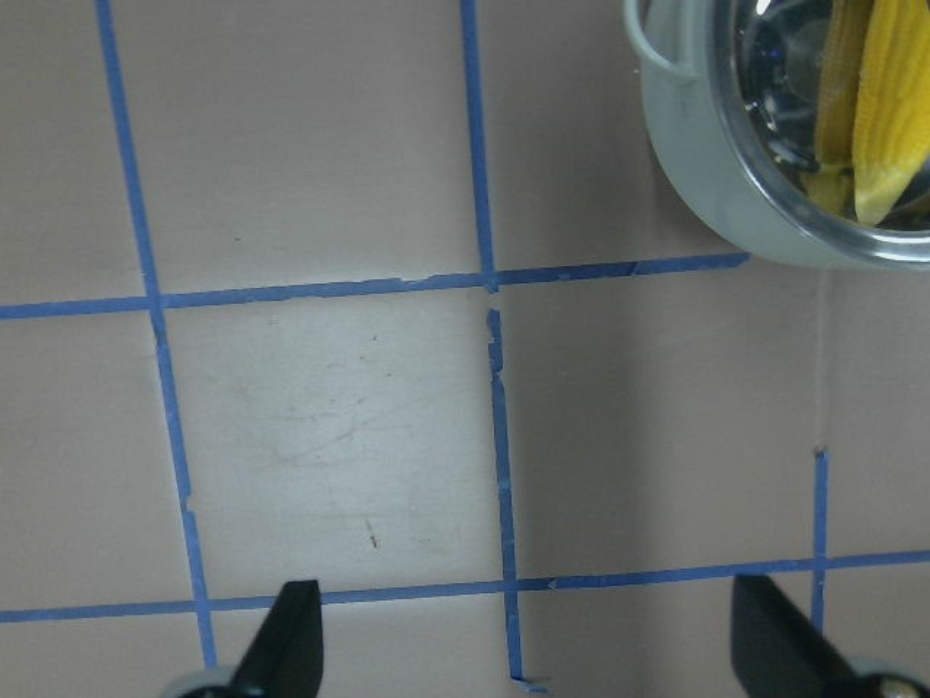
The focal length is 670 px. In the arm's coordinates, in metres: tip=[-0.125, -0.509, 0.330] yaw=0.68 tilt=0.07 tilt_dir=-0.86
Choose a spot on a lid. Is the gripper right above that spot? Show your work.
Lid: pixel (818, 80)
Spot straight below the gripper: (485, 350)
Error right in the picture: about 0.202 m
Error up in the picture: about 0.174 m
Picture right, in the arm's axes = (cos(yaw), sin(yaw)) = (cos(0.68), sin(0.68)) = (0.778, 0.629)
Picture up, in the arm's axes = (-sin(yaw), cos(yaw)) = (-0.629, 0.778)
Move = error right * picture right + error up * picture up = 0.202 * (0.778, 0.629) + 0.174 * (-0.629, 0.778) = (0.048, 0.262) m
Goal = tip + move = (-0.125, -0.509) + (0.048, 0.262) = (-0.077, -0.247) m
Distance to move = sqrt(0.048^2 + 0.262^2) = 0.266 m
Lined up (within 0.02 m)? 0.266 >= 0.02, so no
